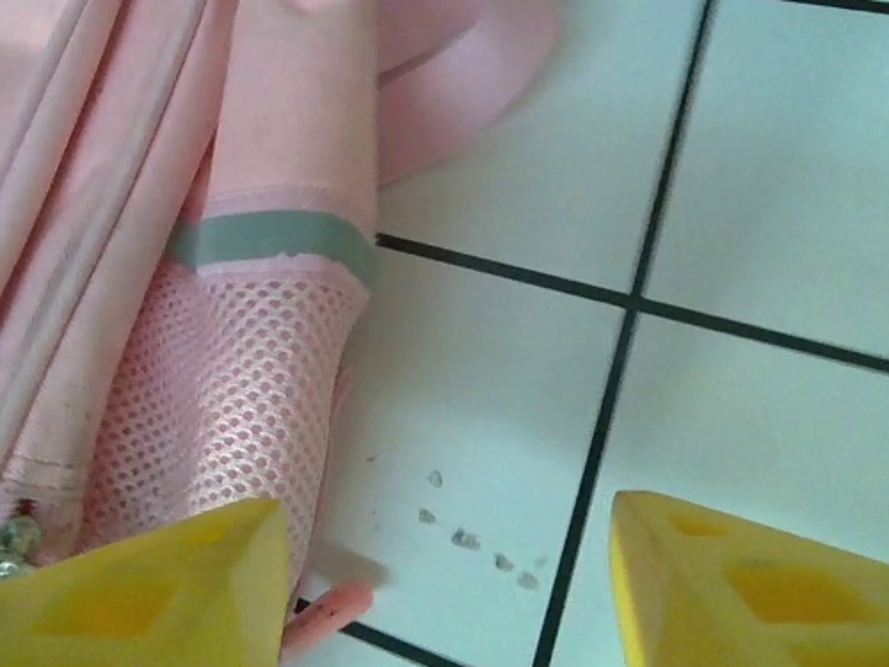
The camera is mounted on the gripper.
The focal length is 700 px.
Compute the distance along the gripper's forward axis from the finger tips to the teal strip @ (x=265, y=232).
About 7.3cm

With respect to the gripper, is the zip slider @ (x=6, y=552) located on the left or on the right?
Left

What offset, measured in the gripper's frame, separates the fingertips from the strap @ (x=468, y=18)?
Right: 0.9cm / up: 4.7cm / forward: 15.9cm

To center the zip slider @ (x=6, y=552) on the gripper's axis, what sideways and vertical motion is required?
Left: 8.7cm / down: 4.0cm

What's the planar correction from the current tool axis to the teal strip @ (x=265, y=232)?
Left: 3.8cm / up: 1.2cm

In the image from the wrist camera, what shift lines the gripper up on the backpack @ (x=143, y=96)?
Left: 7.0cm / up: 3.6cm

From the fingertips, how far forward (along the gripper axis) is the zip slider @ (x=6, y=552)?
About 3.2cm

